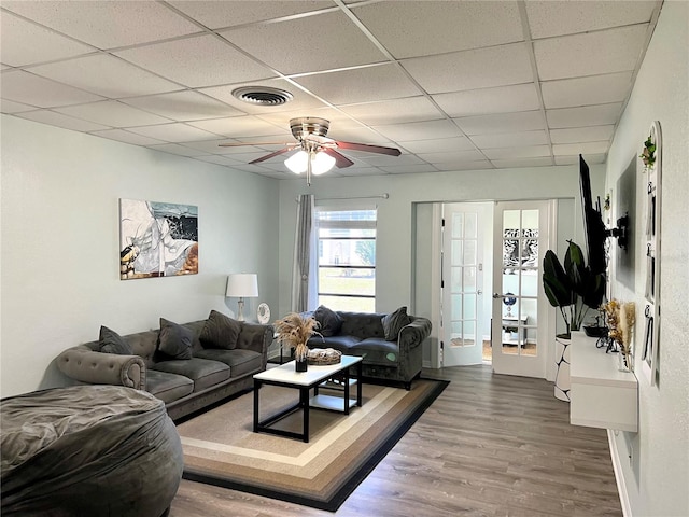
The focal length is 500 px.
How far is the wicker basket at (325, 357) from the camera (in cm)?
468.0
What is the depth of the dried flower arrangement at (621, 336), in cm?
273.0
